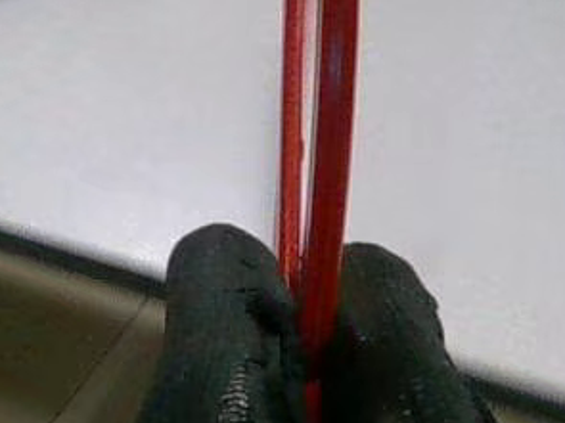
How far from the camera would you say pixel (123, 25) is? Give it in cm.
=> It's 38.2 centimetres away.
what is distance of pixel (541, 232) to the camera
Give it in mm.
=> 248 millimetres or so.
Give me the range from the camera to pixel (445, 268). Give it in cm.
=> About 23.4 centimetres.
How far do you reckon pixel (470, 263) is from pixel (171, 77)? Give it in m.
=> I'd say 0.164 metres.
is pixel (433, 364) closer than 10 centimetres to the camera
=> yes
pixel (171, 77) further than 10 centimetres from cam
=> yes
